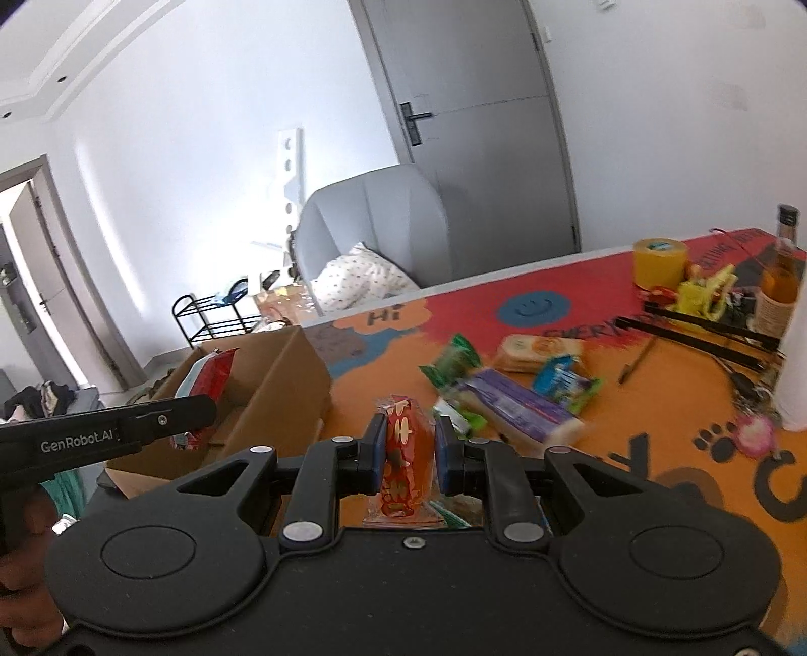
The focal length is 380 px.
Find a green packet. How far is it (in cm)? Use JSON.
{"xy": [451, 360], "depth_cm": 37.1}
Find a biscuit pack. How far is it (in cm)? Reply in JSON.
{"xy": [536, 351], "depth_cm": 35.3}
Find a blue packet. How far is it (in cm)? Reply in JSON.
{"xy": [562, 381], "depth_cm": 30.9}
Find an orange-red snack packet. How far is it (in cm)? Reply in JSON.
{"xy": [403, 454], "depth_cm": 11.9}
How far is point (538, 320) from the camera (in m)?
0.444
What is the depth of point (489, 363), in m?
0.400
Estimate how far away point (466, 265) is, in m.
2.086
